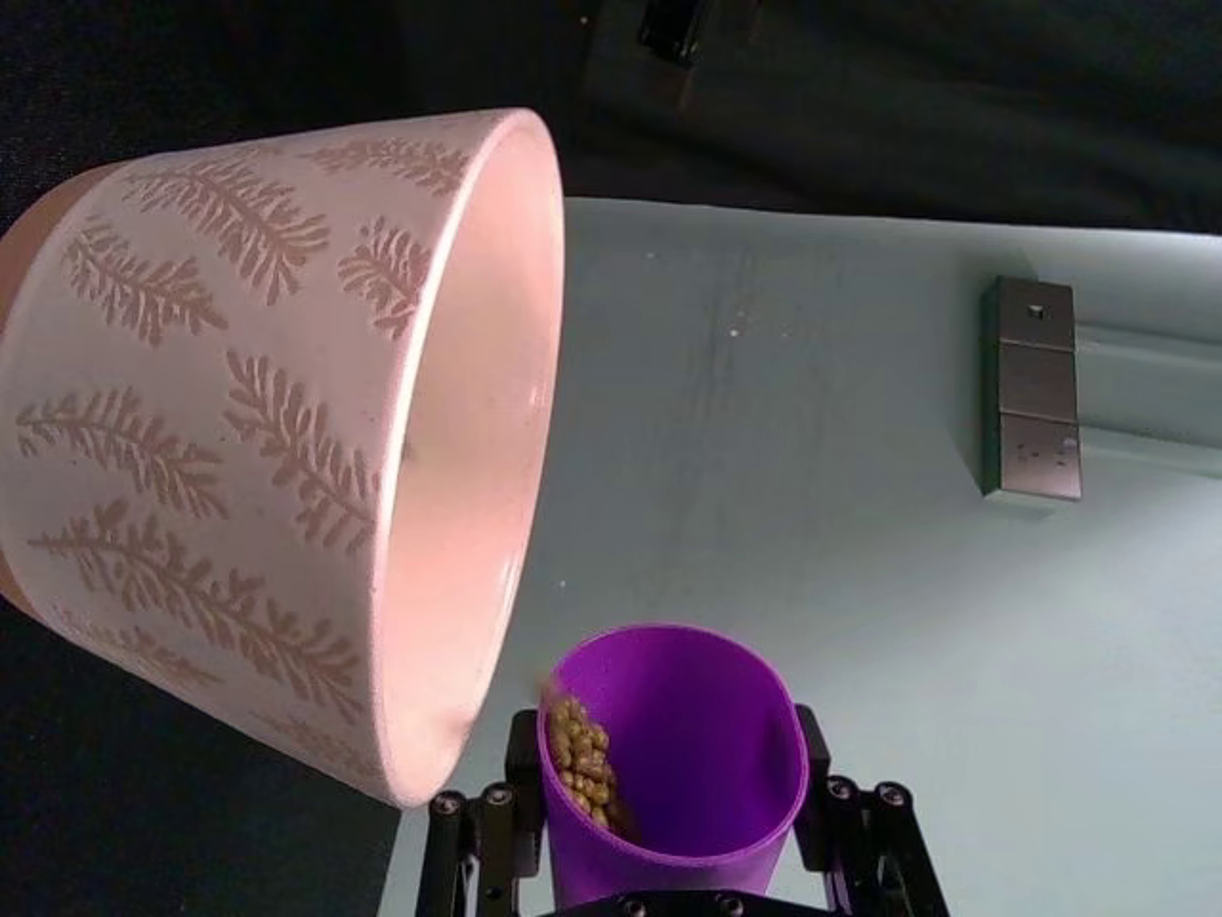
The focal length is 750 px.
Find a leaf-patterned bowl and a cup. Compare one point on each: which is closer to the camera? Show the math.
Leaf-patterned bowl: pixel (277, 348), depth ~ 9.1 cm
Cup: pixel (697, 715), depth ~ 15.9 cm
Compare the depths: 9.1 < 15.9
Closer: leaf-patterned bowl
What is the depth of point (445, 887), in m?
0.115
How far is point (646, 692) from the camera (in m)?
0.160
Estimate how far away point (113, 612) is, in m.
0.107
